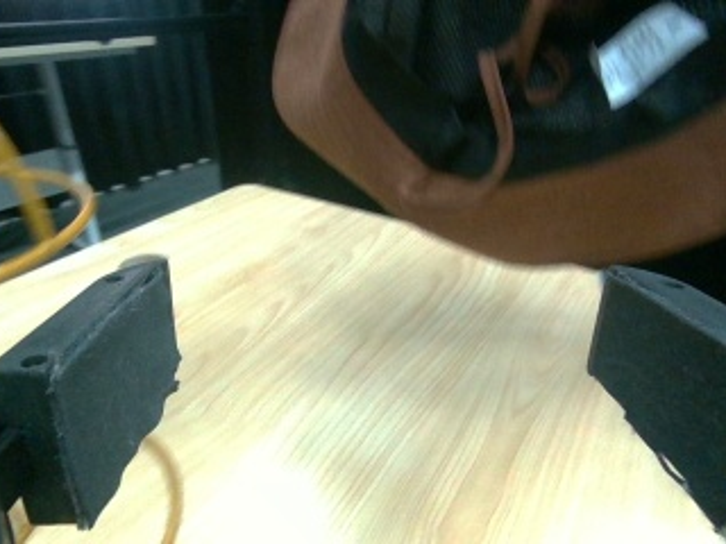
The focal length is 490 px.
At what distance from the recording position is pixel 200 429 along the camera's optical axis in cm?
32.0

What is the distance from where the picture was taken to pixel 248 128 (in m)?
1.527

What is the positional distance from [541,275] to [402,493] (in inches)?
11.99

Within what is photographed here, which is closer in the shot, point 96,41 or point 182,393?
point 182,393

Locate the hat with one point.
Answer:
(586, 191)

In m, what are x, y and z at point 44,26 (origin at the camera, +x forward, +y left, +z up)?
(1.055, 0.710, 0.549)

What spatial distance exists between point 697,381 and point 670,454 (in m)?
0.014

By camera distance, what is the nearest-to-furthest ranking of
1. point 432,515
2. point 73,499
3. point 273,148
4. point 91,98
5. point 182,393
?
point 73,499, point 432,515, point 182,393, point 273,148, point 91,98

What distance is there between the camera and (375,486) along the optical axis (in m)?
0.288

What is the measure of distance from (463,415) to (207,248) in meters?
0.345

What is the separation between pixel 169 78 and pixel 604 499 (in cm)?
250.9

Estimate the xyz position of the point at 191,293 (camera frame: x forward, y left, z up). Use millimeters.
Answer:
(464, 164, -21)

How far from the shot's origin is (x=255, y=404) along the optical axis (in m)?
0.342

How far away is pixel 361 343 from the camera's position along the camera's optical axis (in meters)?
0.407

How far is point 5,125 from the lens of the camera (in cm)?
168.5

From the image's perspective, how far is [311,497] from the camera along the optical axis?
0.280 m

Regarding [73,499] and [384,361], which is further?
[384,361]

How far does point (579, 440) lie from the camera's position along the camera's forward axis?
12.72 inches
